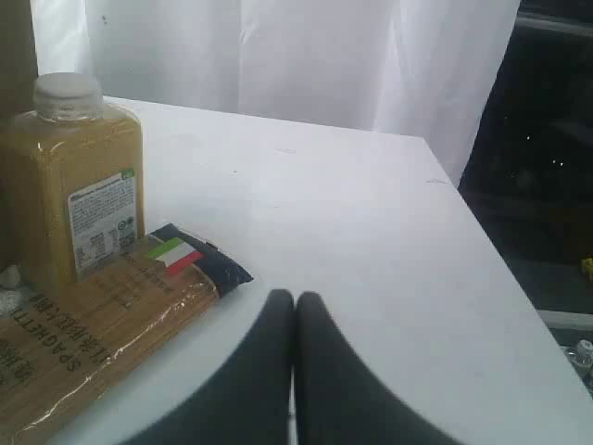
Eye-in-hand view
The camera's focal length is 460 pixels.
Which way is the white cap located at x=65, y=96 from the gripper, left or right? Use a full sentence. -> To line up with the white cap located at x=65, y=96, the gripper must shift left.
Which direction, up or down in its own view, must the hand go to point right at the white cap located at x=65, y=96? Use a full sentence. -> In image space, the end effector points at the white cap located at x=65, y=96 after moving up.
Determine if the end effector, advanced 3 inches along its pointing direction, would still be short of the white cap located at x=65, y=96. Yes or no? -> Yes
